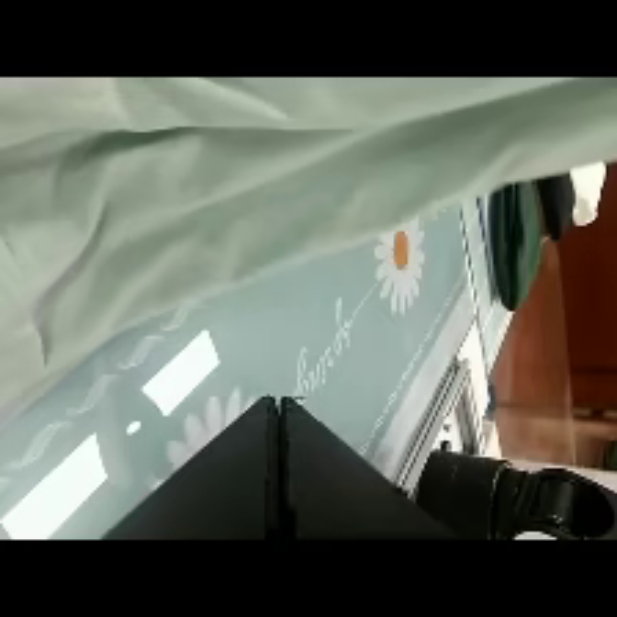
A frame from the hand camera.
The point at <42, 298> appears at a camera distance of 29.3 centimetres.
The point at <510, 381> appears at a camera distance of 98.7 centimetres.
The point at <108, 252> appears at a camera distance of 32.5 centimetres.
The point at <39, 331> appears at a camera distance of 29.2 centimetres.
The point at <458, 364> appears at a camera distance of 76.7 centimetres.
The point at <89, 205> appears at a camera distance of 31.5 centimetres.
